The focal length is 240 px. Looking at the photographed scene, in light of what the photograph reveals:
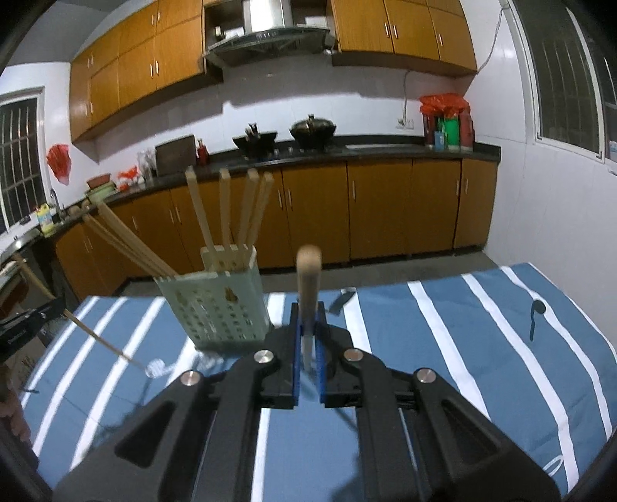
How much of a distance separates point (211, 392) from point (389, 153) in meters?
1.440

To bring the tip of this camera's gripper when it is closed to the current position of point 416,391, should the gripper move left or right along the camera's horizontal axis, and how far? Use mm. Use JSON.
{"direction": "right", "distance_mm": 33}

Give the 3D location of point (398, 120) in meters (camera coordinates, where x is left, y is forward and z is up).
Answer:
(-0.753, 1.624, 1.074)

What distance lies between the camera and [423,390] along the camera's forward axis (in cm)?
5.6

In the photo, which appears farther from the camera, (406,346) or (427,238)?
(427,238)

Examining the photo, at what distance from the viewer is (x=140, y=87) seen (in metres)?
1.127

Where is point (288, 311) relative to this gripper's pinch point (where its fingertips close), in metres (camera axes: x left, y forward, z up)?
(0.032, 0.267, -0.065)

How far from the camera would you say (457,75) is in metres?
1.276

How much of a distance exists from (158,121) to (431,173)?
7.378 feet

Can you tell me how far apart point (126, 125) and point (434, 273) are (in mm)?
2955

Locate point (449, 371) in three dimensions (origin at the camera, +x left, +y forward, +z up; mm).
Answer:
(-192, 245, -160)

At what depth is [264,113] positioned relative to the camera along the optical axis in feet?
5.323

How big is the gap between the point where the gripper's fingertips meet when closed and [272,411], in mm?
190

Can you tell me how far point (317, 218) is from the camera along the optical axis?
1443mm

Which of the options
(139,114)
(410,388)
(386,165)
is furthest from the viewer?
(139,114)

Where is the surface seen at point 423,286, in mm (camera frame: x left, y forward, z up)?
(-224, 412, -67)

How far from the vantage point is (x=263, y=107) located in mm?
1600

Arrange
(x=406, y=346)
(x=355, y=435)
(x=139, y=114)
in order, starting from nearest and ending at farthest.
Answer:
(x=355, y=435) → (x=406, y=346) → (x=139, y=114)

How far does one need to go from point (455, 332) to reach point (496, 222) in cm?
164.5

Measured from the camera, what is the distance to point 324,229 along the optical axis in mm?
1482

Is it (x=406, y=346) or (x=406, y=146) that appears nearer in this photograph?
(x=406, y=346)

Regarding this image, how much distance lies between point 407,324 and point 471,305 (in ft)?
0.457

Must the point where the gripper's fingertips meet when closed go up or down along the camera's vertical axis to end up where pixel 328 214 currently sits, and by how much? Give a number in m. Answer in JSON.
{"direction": "up", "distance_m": 0.262}

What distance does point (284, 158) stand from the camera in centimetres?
132.1

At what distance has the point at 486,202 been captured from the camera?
53.19 inches

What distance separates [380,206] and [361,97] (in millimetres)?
948
